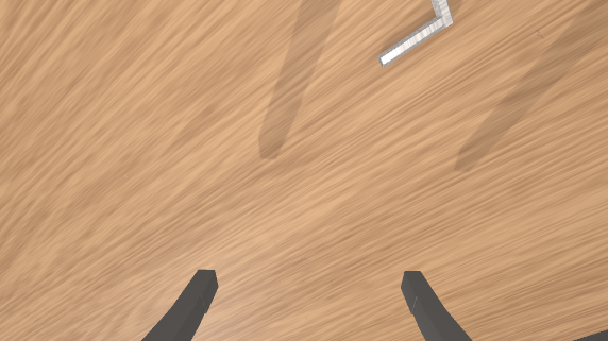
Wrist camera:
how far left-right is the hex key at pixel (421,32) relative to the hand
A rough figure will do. right 0.05 metres
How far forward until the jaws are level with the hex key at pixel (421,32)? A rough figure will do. 0.03 metres
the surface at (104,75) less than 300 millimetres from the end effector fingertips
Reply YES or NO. YES
